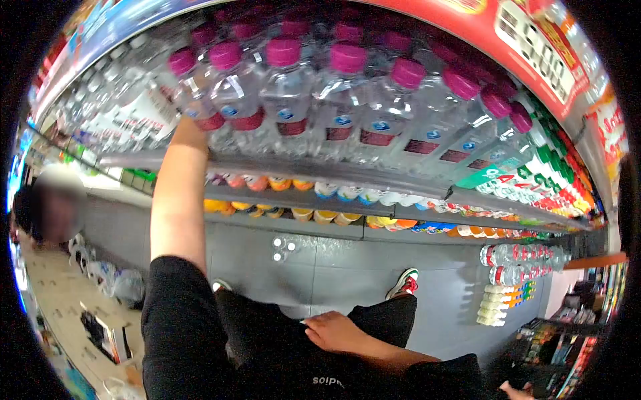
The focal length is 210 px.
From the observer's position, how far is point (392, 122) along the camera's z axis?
7.86 inches

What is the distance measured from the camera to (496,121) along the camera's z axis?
155 millimetres

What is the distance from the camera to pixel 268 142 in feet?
0.94

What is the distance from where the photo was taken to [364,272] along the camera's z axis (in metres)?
1.10

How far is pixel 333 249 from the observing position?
1104 millimetres

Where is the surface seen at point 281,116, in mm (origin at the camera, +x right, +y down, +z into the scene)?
(-44, -99, 208)

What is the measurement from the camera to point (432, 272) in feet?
3.83

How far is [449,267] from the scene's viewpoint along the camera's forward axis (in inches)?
45.78

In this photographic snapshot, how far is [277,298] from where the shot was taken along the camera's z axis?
1.02 metres

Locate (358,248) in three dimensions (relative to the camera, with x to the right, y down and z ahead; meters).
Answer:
(0.204, 0.234, 1.120)

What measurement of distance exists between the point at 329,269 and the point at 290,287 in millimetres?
232

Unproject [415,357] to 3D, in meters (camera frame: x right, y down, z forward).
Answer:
(0.192, 0.309, 0.299)

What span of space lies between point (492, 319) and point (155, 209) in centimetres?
176.0

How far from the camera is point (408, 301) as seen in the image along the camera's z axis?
0.64 meters

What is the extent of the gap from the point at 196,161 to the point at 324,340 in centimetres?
39.3
